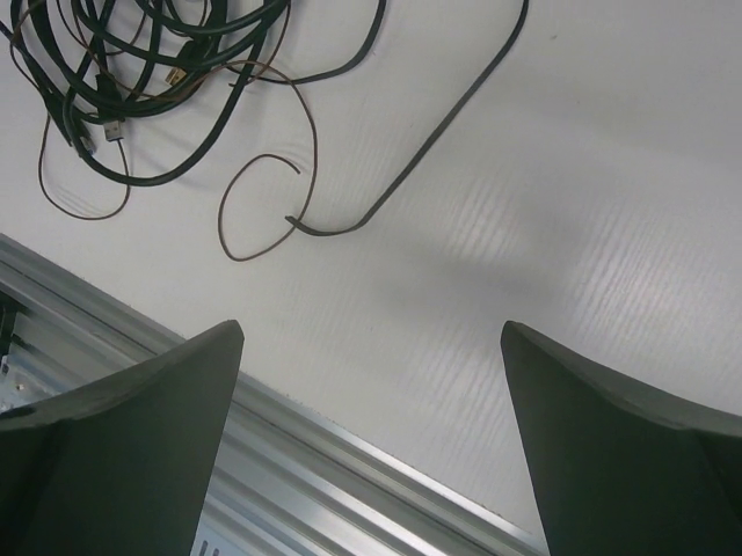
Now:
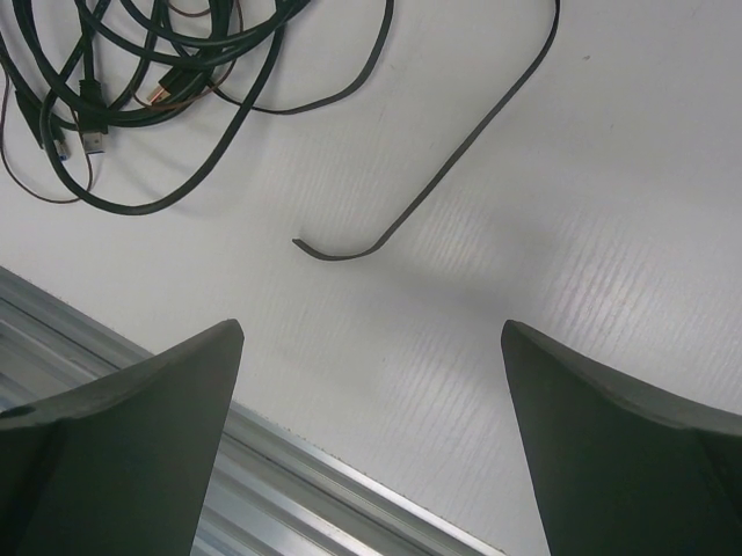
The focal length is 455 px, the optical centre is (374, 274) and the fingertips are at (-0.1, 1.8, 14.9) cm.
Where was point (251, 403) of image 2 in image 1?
[261, 376]
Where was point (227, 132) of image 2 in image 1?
[226, 113]
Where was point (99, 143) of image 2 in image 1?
[117, 130]
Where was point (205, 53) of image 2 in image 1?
[204, 53]
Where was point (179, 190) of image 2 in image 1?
[183, 164]
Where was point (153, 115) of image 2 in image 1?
[163, 103]
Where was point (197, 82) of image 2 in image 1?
[194, 77]
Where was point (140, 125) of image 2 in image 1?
[152, 113]
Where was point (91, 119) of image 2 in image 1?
[109, 112]
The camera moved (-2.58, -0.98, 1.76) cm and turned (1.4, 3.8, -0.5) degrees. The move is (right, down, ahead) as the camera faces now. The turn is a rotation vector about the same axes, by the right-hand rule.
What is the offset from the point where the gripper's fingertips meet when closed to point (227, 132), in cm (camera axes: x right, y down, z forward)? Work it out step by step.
In image 1: (226, 113)
Lens distortion: small
Corrected for the turn = (226, 113) rotated by (-1.4, -3.8, 0.5) degrees = (195, 120)
Shift in x = 195 - 227 = -32 px
Pixels from centre = 195 - 374 = -179 px
Depth = (focal length · move right - pixels from centre · move ahead) / shift = (455 · (-2.58) - (-179) · 1.76) / (-32) = (-1173.9 - (-315.04)) / (-32) = -858.86 / (-32) = 26.8 cm
Right of the camera = (x - centre x) · depth / focal length = (227 - 374) · 26.8 / 455 = -8.7 cm
Down from the camera = (y - centre y) · depth / focal length = (132 - 274) · 26.8 / 455 = -8.4 cm
Offset = (right, down, depth) - fingertips = (-8.7, -8.4, 26.8) - (-0.1, 1.8, 14.9) = (-8.6, -10.2, 11.9) cm
Between the fingers? no
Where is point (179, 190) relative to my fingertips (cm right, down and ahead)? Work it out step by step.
In image 1: (183, 164)
Lens distortion: small
Corrected for the turn = (183, 164) rotated by (-1.4, -3.8, 0.5) degrees = (149, 171)
Shift in x = 149 - 179 = -30 px
Pixels from centre = 149 - 374 = -225 px
Depth = (focal length · move right - pixels from centre · move ahead) / shift = (455 · (-2.58) - (-225) · 1.76) / (-30) = (-1173.9 - (-396)) / (-30) = -777.9 / (-30) = 25.9 cm
Right of the camera = (x - centre x) · depth / focal length = (179 - 374) · 25.9 / 455 = -11.1 cm
Down from the camera = (y - centre y) · depth / focal length = (190 - 274) · 25.9 / 455 = -4.8 cm
Offset = (right, down, depth) - fingertips = (-11.1, -4.8, 25.9) - (-0.1, 1.8, 14.9) = (-11.0, -6.6, 11.0) cm
Between the fingers? no
